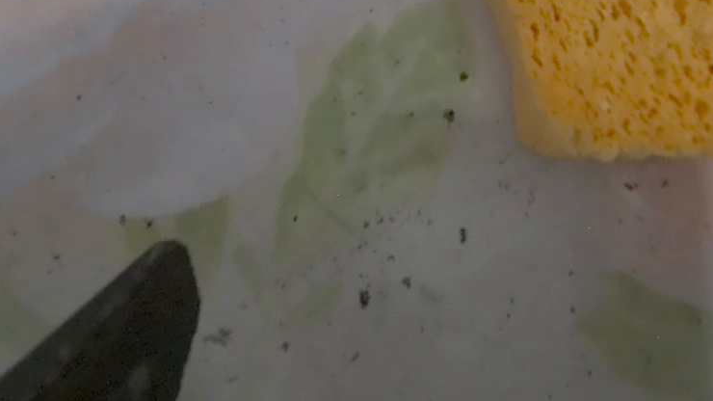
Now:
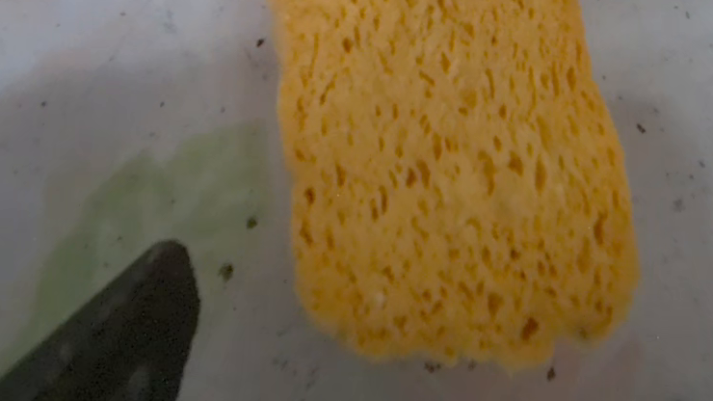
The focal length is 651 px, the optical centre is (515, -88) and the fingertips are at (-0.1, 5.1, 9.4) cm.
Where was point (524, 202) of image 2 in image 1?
out of view
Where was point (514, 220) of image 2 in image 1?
[709, 42]
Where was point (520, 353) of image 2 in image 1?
out of view
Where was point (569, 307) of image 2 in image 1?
out of view
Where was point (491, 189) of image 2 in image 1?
[684, 20]
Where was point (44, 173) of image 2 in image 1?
[293, 45]
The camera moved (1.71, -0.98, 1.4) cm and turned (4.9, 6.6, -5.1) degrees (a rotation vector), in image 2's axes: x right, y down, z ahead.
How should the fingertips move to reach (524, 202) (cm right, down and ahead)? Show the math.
Same point in image 1: out of view, so can't triangulate
Depth ≈ 9.2 cm
Right of the camera ≈ 0.1 cm
Down from the camera ≈ 3.9 cm
From the fingertips = (right, down, depth) - fingertips = (0.1, 3.9, 9.2) - (-0.1, 5.1, 9.4) = (0.2, -1.2, -0.2) cm
Would the fingertips close on that exact spot? maybe
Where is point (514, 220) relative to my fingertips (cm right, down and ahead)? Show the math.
Same point in image 1: (709, 42)
Lens distortion: small, but non-square pixels can throw off triangulation
Depth ≈ 9.2 cm
Right of the camera ≈ 0.0 cm
Down from the camera ≈ 4.1 cm
From the fingertips = (right, down, depth) - fingertips = (0.0, 4.1, 9.2) - (-0.1, 5.1, 9.4) = (0.1, -1.0, -0.2) cm
Would the fingertips close on that exact spot? maybe
